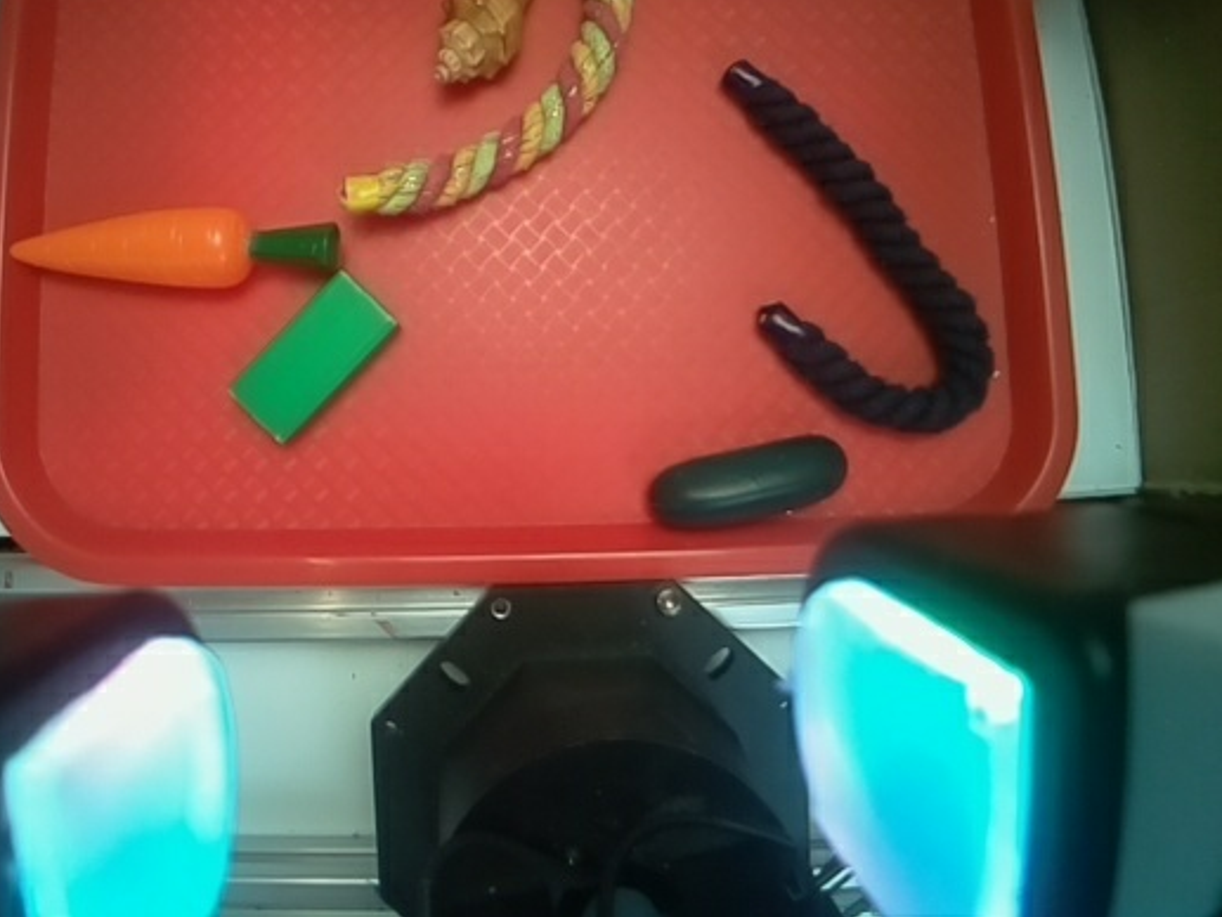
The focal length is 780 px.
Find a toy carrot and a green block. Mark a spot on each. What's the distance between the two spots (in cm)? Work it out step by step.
Toy carrot: at (195, 246), depth ≈ 27.4 cm
Green block: at (341, 329), depth ≈ 27.9 cm
Difference in the image plane ≈ 5.9 cm
Depth difference = 27.9 − 27.4 = 0.5 cm
Total distance = √(difference in the image plane² + depth difference²) = √(5.9² + 0.5²) = 5.9 cm
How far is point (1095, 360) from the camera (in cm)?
30.1
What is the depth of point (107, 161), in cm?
29.3
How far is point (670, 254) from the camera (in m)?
0.293
